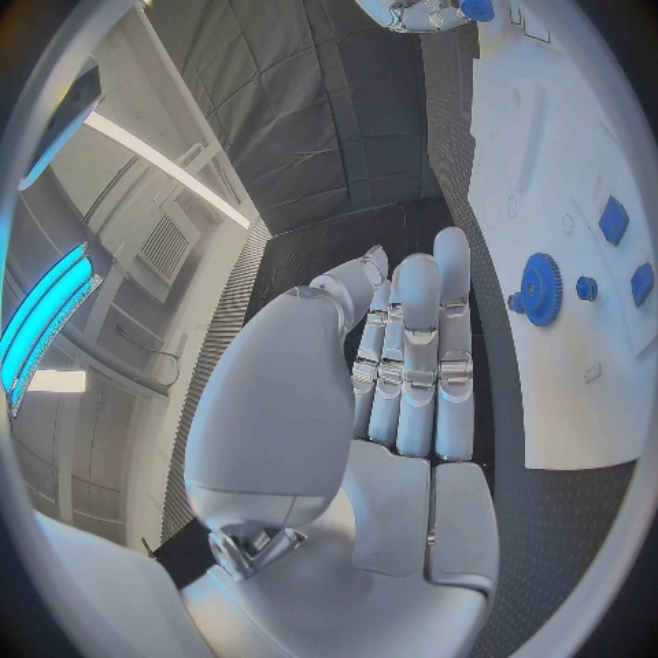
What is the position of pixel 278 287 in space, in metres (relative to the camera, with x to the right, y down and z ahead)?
(-0.325, -0.212, 1.099)

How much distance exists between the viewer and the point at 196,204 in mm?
1616

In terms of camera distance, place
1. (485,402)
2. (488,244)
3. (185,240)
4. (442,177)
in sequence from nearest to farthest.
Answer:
(488,244) < (442,177) < (485,402) < (185,240)

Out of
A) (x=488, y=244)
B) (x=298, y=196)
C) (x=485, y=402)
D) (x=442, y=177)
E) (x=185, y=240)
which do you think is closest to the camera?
(x=488, y=244)

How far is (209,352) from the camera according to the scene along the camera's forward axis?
1.139m

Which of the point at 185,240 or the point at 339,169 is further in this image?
the point at 185,240

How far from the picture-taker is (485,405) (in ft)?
1.612

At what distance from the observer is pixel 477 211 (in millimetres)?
240

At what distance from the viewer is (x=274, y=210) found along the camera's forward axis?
119.9 cm

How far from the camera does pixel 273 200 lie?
114.1 centimetres

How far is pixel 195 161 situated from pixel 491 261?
2.372 m

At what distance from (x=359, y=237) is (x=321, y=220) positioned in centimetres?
36.7

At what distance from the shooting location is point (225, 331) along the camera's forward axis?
115.3 cm

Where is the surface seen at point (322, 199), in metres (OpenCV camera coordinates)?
(-0.060, -0.692, 1.110)

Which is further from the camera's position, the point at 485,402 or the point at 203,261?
the point at 203,261

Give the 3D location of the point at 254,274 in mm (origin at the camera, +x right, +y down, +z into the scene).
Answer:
(-564, -323, 1257)

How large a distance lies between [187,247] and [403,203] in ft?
6.364

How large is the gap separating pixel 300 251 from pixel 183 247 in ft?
4.252

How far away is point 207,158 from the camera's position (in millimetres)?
1437

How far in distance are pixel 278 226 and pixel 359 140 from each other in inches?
30.17

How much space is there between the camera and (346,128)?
2.524ft

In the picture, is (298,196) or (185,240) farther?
(185,240)

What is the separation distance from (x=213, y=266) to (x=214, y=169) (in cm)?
131.1
